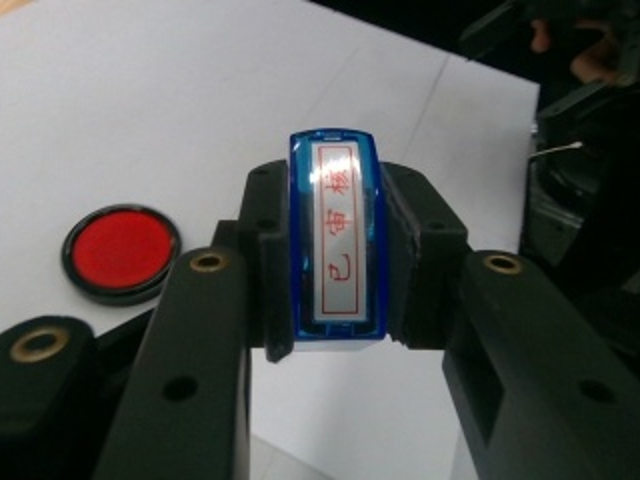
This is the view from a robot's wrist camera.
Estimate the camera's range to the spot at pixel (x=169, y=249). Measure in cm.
26.2 cm

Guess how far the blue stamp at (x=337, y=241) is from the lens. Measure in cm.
10.2 cm

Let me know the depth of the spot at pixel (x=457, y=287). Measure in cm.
8.5 cm

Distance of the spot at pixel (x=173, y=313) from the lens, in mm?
66 mm

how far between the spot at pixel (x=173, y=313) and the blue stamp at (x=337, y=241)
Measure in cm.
4.6 cm

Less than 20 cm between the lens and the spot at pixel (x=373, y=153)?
yes

